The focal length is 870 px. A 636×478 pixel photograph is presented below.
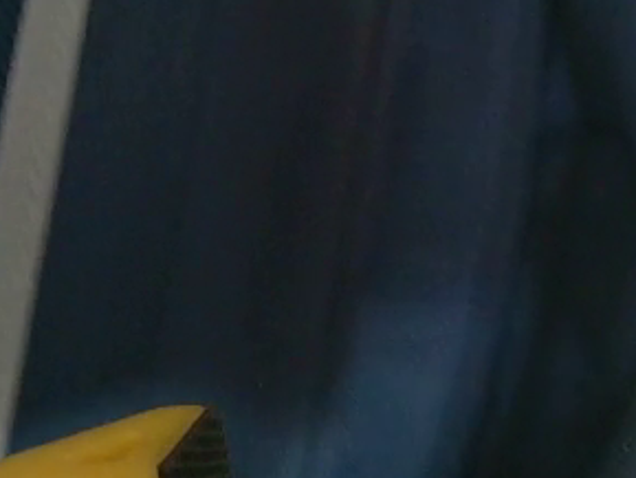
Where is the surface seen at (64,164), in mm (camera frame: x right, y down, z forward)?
(-41, -12, 146)

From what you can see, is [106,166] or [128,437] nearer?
[128,437]

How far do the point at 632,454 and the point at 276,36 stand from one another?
93 millimetres

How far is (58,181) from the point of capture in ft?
0.479

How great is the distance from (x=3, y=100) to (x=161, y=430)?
80 mm

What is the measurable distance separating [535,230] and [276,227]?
5.3 centimetres

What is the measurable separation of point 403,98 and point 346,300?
0.037m

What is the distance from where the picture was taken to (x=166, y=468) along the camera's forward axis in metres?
0.081

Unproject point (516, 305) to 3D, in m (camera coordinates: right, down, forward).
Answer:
(0.038, 0.013, 0.168)

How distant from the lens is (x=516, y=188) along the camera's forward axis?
0.540 feet

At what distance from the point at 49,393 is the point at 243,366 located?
3.0 cm

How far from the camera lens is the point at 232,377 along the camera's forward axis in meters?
0.149

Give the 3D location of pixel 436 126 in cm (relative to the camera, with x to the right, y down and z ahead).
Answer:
(2.2, -2.0, 15.6)

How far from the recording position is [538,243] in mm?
168

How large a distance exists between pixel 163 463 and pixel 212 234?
0.071 meters

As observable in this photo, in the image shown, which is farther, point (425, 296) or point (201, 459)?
point (425, 296)

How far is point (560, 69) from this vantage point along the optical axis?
16.8 centimetres

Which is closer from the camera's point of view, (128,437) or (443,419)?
(128,437)

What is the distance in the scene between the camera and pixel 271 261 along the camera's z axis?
14.9 centimetres

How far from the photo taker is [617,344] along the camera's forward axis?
0.152 m

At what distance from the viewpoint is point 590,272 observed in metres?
0.161
